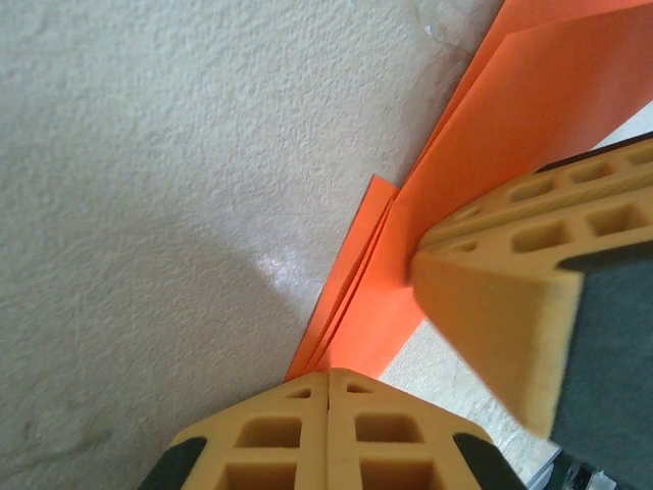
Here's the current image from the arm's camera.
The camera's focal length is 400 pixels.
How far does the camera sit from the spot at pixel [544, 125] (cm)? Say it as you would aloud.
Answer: ten centimetres
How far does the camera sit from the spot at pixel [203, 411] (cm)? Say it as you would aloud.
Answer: seven centimetres
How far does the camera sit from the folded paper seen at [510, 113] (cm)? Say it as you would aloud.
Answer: ten centimetres
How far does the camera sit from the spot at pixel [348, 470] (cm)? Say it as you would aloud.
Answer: five centimetres
